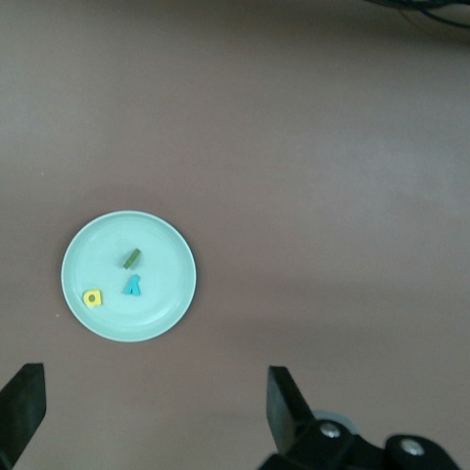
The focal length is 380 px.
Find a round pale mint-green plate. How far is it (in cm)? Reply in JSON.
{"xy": [98, 252], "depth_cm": 57.0}
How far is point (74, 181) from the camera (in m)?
0.559
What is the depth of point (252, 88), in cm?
55.4
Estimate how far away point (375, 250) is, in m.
0.601
